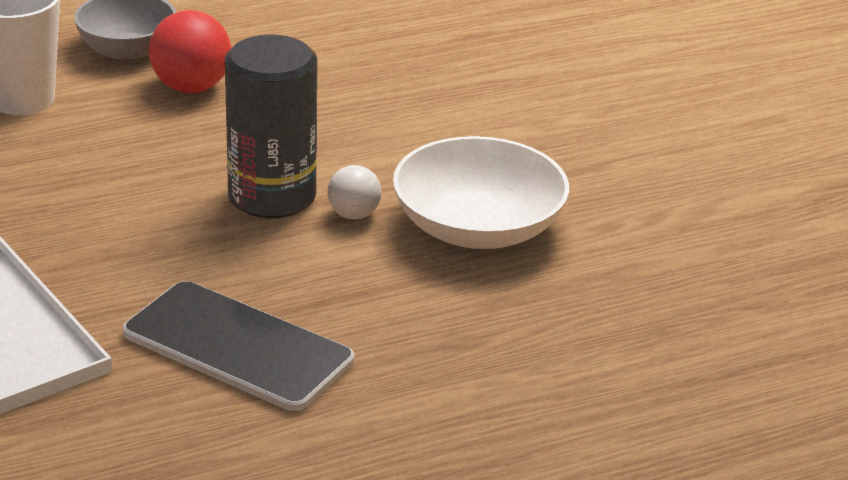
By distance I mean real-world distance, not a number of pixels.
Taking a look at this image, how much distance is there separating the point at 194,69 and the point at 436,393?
1.334ft

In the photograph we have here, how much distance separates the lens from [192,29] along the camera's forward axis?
1457 mm

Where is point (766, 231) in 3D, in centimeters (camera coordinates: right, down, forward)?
(25.5, -0.6, 136.2)

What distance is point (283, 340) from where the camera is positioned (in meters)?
1.215

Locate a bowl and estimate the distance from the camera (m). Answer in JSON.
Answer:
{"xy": [480, 191], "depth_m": 1.382}

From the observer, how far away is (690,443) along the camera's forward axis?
45.54 inches

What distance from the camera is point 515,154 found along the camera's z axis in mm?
1383

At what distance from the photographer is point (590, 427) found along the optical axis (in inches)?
45.90

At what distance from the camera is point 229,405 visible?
1170 mm

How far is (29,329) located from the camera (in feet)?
4.009

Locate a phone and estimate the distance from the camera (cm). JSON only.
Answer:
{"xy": [239, 345], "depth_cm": 120.8}

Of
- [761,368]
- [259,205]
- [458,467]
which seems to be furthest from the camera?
[259,205]

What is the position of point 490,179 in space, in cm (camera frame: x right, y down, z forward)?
(5.0, -4.6, 138.6)

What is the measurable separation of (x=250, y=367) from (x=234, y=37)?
471 millimetres

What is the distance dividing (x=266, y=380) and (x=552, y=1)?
61.2 centimetres

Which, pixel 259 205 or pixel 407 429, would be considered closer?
pixel 407 429

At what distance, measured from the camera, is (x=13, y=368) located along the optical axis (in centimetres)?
118.7

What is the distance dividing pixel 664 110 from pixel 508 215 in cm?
21.8

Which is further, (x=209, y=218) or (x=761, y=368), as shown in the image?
(x=209, y=218)
